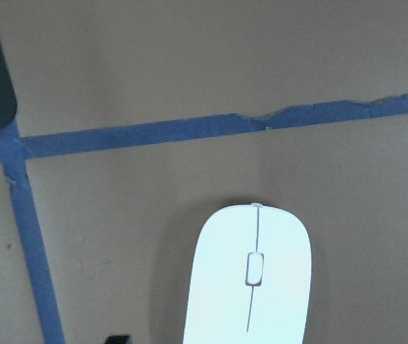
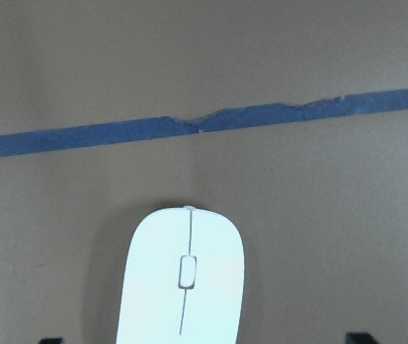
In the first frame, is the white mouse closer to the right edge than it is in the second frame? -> yes
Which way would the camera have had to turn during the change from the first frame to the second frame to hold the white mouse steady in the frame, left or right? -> left
